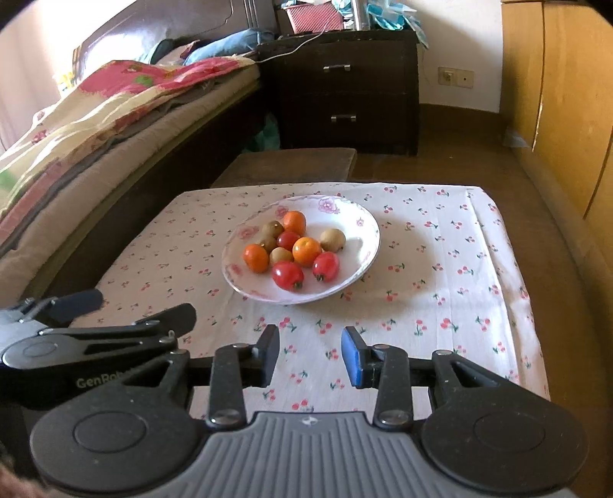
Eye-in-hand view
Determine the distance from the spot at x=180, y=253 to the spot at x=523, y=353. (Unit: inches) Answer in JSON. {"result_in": 17.8}
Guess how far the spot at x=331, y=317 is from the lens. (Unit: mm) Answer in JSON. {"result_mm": 285}
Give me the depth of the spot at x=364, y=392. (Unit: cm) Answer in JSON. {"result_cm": 22.6}
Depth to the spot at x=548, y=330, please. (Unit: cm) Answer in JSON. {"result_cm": 46.5}
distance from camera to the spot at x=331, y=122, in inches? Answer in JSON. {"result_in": 38.3}
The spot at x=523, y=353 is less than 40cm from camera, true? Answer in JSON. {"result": true}
